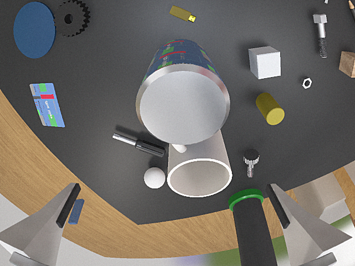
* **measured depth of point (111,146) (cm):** 31.2
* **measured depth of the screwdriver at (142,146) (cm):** 29.0
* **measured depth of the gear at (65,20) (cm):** 16.7
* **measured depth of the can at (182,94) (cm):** 12.9
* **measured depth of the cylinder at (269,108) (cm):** 21.5
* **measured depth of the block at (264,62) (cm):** 18.6
